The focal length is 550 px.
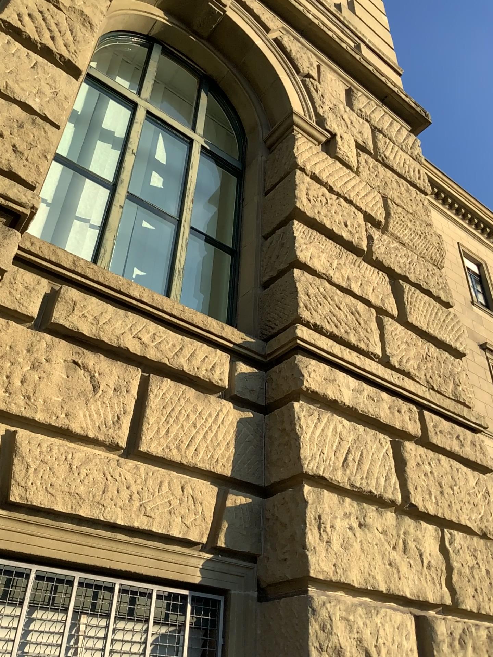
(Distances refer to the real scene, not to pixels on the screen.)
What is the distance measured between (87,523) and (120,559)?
0.77ft

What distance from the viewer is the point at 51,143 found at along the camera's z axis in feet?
9.34

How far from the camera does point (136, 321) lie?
302 centimetres

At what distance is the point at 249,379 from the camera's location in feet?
11.1

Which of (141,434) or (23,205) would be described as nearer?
(23,205)

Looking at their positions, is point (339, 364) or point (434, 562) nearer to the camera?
point (434, 562)

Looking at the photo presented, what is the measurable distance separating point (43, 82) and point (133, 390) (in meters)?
1.76

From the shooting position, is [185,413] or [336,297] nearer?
[185,413]

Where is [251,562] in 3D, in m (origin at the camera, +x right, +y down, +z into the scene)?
(0.03, 1.26, 2.86)

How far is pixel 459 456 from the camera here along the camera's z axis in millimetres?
3811

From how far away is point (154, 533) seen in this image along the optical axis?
2570 mm

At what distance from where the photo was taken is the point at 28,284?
2.73m

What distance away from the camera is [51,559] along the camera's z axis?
2314 mm

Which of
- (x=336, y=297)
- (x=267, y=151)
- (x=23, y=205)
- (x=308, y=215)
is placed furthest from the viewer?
(x=267, y=151)

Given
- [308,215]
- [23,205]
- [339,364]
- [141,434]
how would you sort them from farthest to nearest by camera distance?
[308,215] > [339,364] > [141,434] > [23,205]

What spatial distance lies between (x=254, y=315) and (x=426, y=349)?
1.43 metres

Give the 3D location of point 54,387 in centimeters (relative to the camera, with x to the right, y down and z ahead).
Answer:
(-90, 31, 256)

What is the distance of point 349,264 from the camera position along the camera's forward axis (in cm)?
420

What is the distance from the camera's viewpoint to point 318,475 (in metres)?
2.94

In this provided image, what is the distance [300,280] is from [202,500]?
5.36 feet

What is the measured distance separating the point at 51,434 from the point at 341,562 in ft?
5.05

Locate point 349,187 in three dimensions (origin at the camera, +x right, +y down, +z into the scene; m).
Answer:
(0.92, -1.20, 4.85)

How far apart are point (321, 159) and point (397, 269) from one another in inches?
45.6
